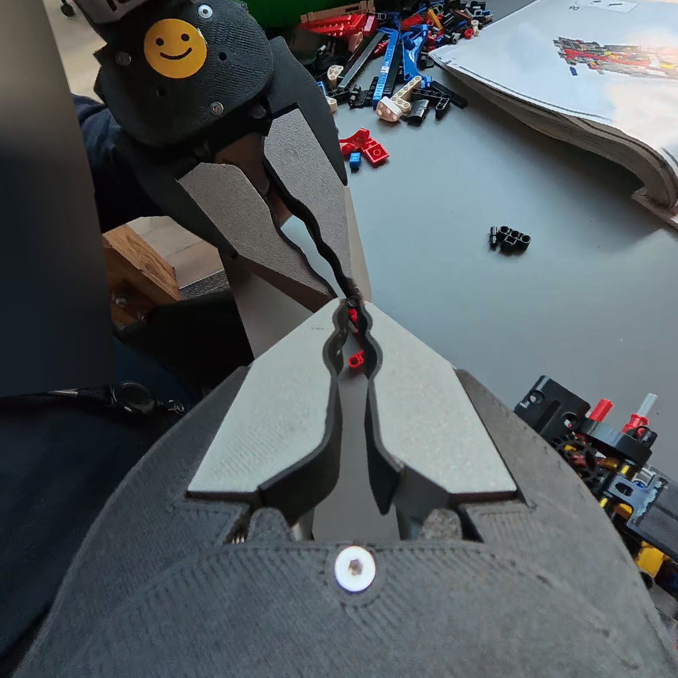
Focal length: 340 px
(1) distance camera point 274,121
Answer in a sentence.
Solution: Point 274,121 sits 152 mm from the camera.
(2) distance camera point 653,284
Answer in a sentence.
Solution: Point 653,284 sits 209 mm from the camera.
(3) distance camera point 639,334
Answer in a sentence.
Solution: Point 639,334 sits 198 mm from the camera.
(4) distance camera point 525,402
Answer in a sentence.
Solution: Point 525,402 sits 153 mm from the camera.
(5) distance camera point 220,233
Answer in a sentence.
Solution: Point 220,233 sits 151 mm from the camera.
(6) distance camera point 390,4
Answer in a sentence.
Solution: Point 390,4 sits 392 mm from the camera.
